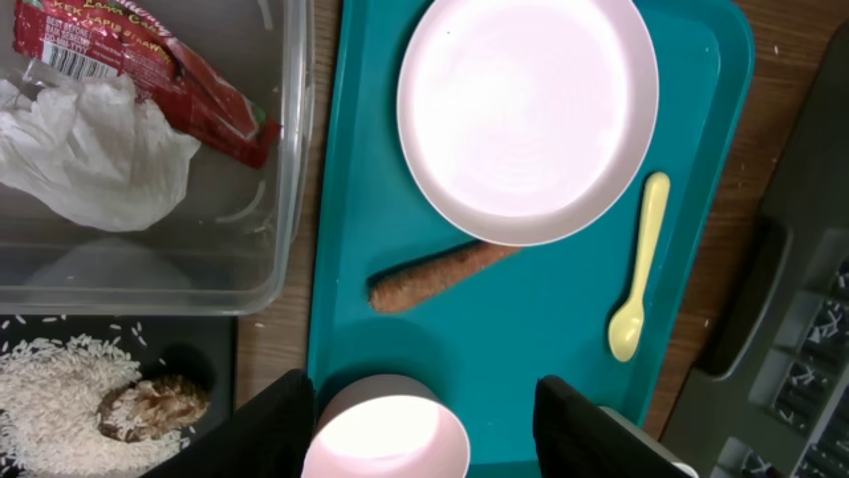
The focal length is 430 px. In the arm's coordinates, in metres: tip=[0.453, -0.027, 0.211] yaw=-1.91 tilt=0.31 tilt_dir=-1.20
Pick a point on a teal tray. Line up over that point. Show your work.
Teal tray: at (511, 329)
Going straight down, the gripper lands at: (349, 212)
Gap right in the image ≈ 0.126 m
Gap up in the image ≈ -0.102 m
Image right, in the arm's axes = (cos(yaw), sin(yaw)) = (cos(-1.91), sin(-1.91)) = (-0.333, -0.943)
Image up, in the arm's axes = (-sin(yaw), cos(yaw)) = (0.943, -0.333)
Move = gap right × image right + gap up × image up = 0.126 × (-0.333, -0.943) + (-0.102) × (0.943, -0.333) = (-0.138, -0.085) m
Target = tip + move = (0.453, -0.027) + (-0.138, -0.085) = (0.315, -0.112) m
Length of the move = √((-0.138)² + (-0.085)²) = 0.162 m
Lined up to begin with (within 0.02 m)? 0.162 ≥ 0.02, so no
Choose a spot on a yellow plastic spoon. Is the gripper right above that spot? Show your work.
Yellow plastic spoon: at (626, 324)
Going straight down, the gripper lands at: (349, 212)
Gap right in the image ≈ 0.227 m
Gap up in the image ≈ -0.102 m
Image right, in the arm's axes = (cos(yaw), sin(yaw)) = (cos(-1.91), sin(-1.91)) = (-0.333, -0.943)
Image up, in the arm's axes = (-sin(yaw), cos(yaw)) = (0.943, -0.333)
Move = gap right × image right + gap up × image up = 0.227 × (-0.333, -0.943) + (-0.102) × (0.943, -0.333) = (-0.172, -0.180) m
Target = tip + move = (0.453, -0.027) + (-0.172, -0.180) = (0.281, -0.207) m
Length of the move = √((-0.172)² + (-0.180)²) = 0.249 m
Lined up (within 0.02 m)? 0.249 ≥ 0.02, so no
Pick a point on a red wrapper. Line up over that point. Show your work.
Red wrapper: at (98, 39)
Going straight down, the gripper lands at: (349, 212)
Gap right in the image ≈ -0.129 m
Gap up in the image ≈ 0.101 m
Image right, in the arm's axes = (cos(yaw), sin(yaw)) = (cos(-1.91), sin(-1.91)) = (-0.333, -0.943)
Image up, in the arm's axes = (-sin(yaw), cos(yaw)) = (0.943, -0.333)
Move = gap right × image right + gap up × image up = -0.129 × (-0.333, -0.943) + 0.101 × (0.943, -0.333) = (0.138, 0.088) m
Target = tip + move = (0.453, -0.027) + (0.138, 0.088) = (0.591, 0.061) m
Length of the move = √(0.138² + 0.088²) = 0.164 m
Lined up to begin with (within 0.02 m)? 0.164 ≥ 0.02, so no
